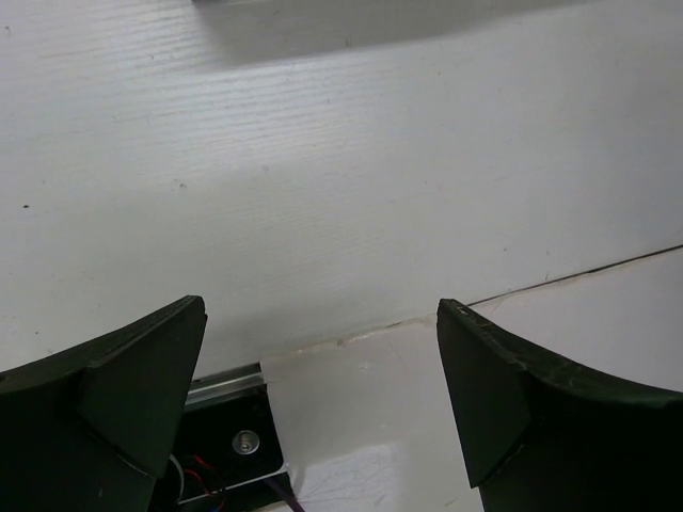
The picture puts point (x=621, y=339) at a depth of 36.4 cm.
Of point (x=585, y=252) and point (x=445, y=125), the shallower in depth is point (x=445, y=125).
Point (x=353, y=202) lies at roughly 29.5 cm from the camera.
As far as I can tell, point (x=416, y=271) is 31.5 cm from the camera.
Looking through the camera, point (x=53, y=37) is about 23.9 cm away.
